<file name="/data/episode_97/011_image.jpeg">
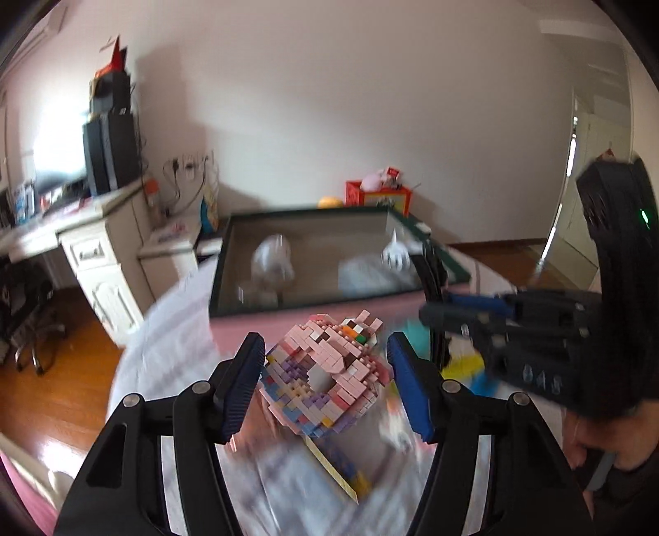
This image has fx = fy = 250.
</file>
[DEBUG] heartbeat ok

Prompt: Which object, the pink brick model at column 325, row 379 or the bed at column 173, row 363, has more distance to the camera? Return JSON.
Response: {"result": "bed"}

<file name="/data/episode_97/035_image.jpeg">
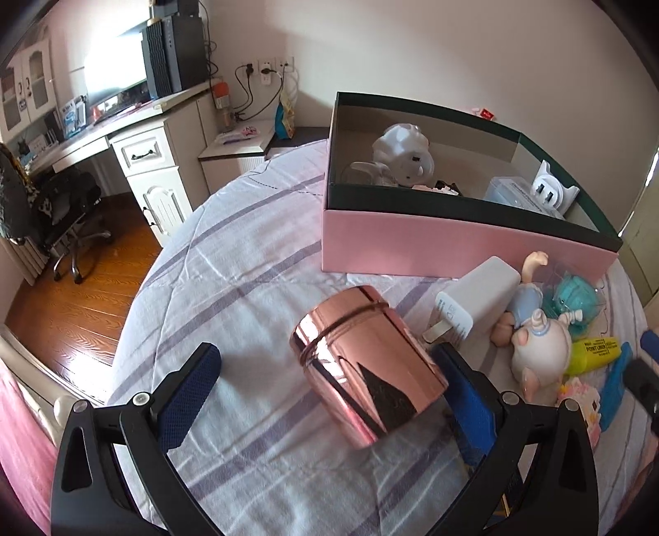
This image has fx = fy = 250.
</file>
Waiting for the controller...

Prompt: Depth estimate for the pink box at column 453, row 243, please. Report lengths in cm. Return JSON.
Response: {"result_cm": 13}

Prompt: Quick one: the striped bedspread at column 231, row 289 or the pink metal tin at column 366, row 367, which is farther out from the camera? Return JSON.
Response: {"result": "striped bedspread"}

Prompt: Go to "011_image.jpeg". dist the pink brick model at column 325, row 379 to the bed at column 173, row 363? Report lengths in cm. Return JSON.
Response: {"result_cm": 19}

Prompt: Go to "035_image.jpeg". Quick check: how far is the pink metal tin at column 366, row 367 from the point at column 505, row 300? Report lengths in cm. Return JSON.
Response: {"result_cm": 9}

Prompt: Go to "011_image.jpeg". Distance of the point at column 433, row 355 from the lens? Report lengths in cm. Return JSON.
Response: {"result_cm": 17}

